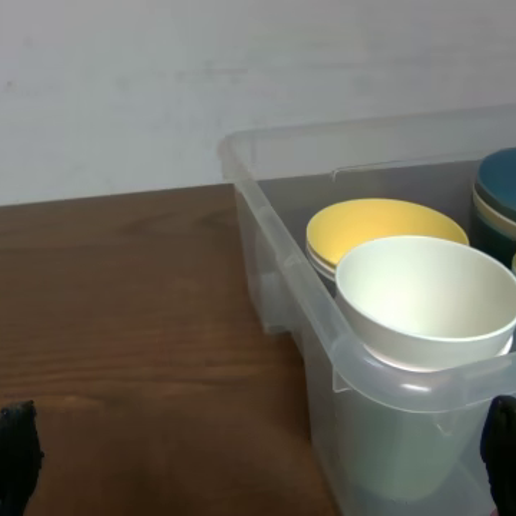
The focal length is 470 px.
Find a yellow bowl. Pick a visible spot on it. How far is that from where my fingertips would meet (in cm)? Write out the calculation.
Where the fingertips would meet: at (246, 423), depth ~ 9.5 cm
Yellow bowl: at (357, 221), depth ~ 38.0 cm
Forward = object depth - fingertip depth = 38.0 - 9.5 = 28.5 cm
Right of the fingertips ~ 8.8 cm
Down from the fingertips ~ -6.4 cm
Total distance = sqrt(forward**2 + right**2 + down**2) = sqrt(28.5**2 + 8.8**2 + (-6.4)**2) = 30.5 cm
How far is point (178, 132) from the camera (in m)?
0.577
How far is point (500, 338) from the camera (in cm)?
17.4
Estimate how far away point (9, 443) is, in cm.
8.5
